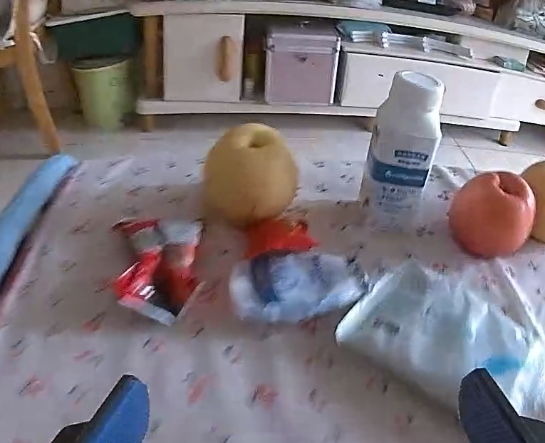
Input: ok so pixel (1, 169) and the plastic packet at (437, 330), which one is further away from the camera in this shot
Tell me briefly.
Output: Pixel (1, 169), I'd say.
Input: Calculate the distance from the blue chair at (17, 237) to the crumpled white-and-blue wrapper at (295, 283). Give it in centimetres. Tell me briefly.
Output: Best guess: 24.7 cm.
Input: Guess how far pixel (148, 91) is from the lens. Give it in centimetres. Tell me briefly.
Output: 135.2 cm.
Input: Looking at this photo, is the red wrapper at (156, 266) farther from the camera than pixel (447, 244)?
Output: No.
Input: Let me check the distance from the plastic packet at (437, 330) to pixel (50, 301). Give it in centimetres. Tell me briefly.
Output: Around 27.5 cm.
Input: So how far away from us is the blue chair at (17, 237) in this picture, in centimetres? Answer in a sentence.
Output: The depth is 33.8 cm.
